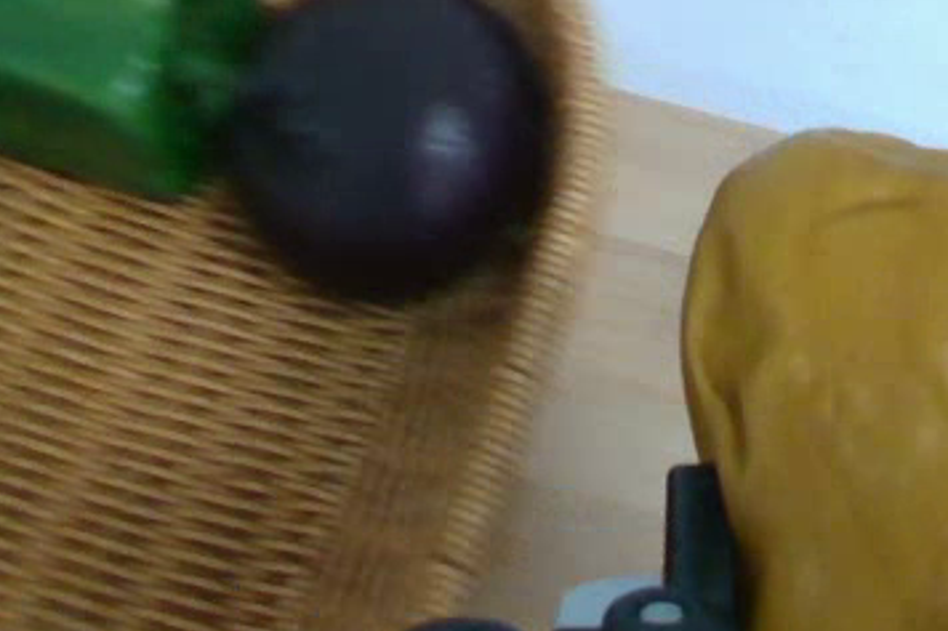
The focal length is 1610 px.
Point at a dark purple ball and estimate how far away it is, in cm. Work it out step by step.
Location: (392, 129)
Endpoints: (251, 223), (526, 46)
Size in pixels = √((526 − 251)² + (223 − 46)²) = 327 px
Real size ≈ 7.9 cm
Depth = focal length × real size / size in pixels = 1610 × 7.9 / 327 = 38.9 cm
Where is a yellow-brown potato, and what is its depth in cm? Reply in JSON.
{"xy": [912, 483], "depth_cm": 16.8}
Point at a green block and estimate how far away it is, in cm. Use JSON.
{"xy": [62, 30], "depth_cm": 38.6}
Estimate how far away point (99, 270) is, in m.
0.43
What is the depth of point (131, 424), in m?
0.41
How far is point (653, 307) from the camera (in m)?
0.44
